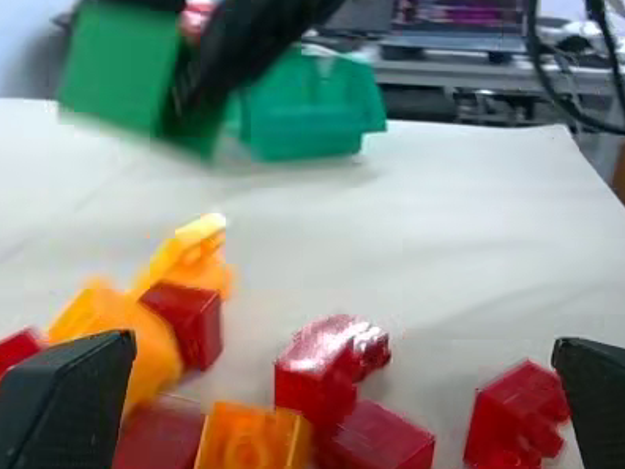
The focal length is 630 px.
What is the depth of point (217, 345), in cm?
28.6
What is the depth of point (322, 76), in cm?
59.7
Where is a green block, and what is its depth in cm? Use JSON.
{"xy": [128, 49], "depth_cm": 18.1}
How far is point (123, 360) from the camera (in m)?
0.098
